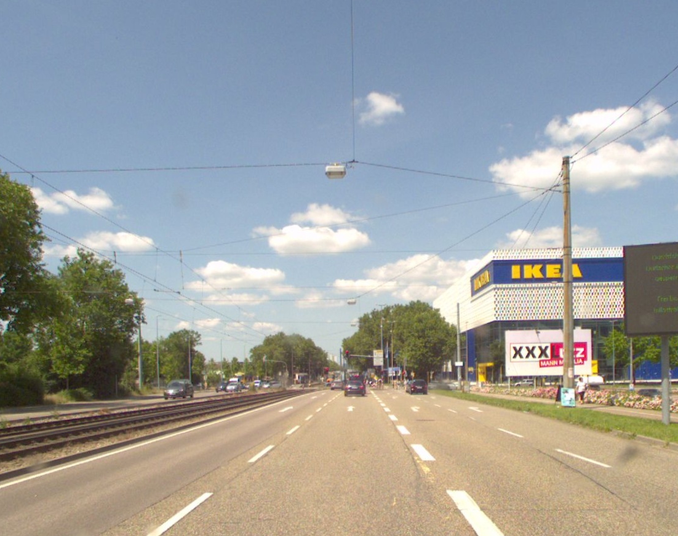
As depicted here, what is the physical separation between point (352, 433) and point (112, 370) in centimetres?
5147

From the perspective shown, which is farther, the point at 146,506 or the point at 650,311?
the point at 650,311

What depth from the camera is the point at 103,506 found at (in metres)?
7.12

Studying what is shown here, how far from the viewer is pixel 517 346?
55.3 meters

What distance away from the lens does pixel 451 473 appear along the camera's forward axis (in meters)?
9.11

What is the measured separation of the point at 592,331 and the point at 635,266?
40.7 meters

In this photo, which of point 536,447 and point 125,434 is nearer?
point 536,447

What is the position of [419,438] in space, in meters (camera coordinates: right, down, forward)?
(2.09, 4.33, 14.83)

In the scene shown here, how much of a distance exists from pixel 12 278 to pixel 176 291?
81.5ft

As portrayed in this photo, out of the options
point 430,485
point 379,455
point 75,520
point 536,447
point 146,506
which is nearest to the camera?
point 75,520

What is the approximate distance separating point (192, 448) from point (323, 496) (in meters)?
6.55

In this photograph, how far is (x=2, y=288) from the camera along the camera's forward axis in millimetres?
42938

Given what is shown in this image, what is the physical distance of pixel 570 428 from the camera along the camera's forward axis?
18.1 metres

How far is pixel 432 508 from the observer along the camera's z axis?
6.57m

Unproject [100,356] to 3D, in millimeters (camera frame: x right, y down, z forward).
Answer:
(-25006, 9272, 62822)

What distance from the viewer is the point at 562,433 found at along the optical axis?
54.4 feet

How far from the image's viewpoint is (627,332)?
1754cm

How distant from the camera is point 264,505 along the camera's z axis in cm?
691

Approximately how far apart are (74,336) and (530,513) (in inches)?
2325

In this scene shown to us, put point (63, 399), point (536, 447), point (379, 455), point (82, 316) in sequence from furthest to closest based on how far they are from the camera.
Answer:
point (82, 316), point (63, 399), point (536, 447), point (379, 455)

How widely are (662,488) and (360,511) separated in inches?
175

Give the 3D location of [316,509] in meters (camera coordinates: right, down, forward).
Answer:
(-0.27, 2.80, 6.70)

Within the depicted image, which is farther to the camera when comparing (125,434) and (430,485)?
(125,434)
